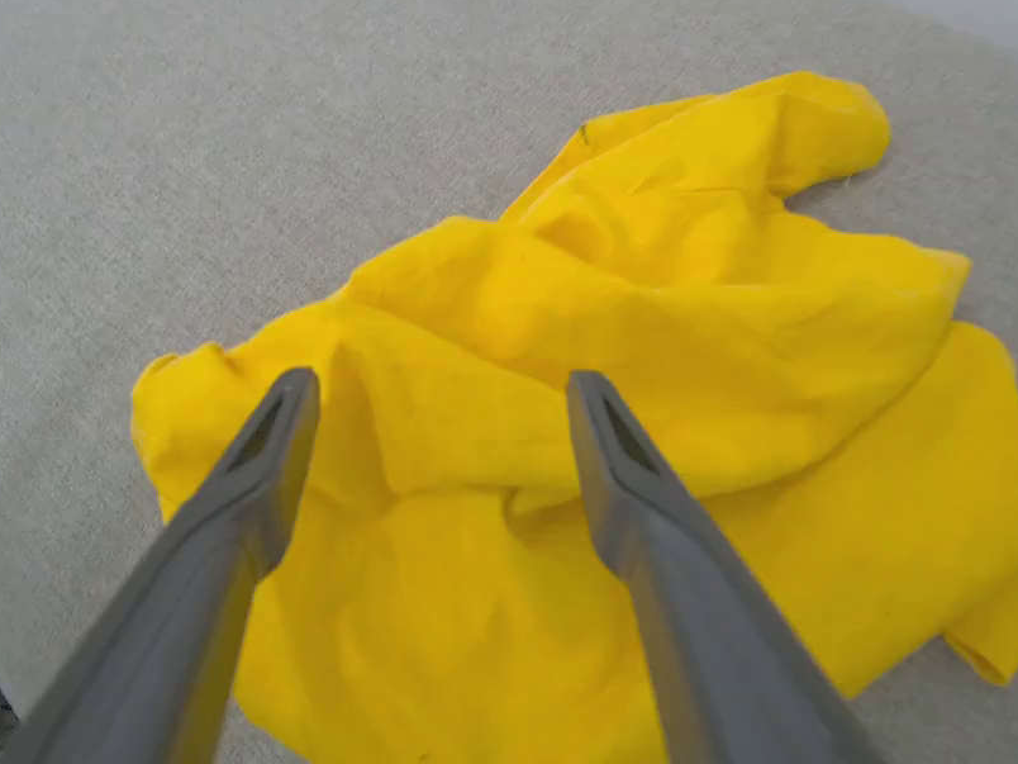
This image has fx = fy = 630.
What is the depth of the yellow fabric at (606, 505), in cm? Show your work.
True size: about 21.8 cm
Endpoints: (243, 707), (950, 316)
Apparent size = sqrt((950 - 243)^2 + (707 - 316)^2) = 808 px
Depth = focal length * true size / apparent size = 630 * 21.8 / 808 = 17.0 cm
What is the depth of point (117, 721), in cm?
5.2
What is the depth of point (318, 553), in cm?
15.1
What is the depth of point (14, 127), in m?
0.334
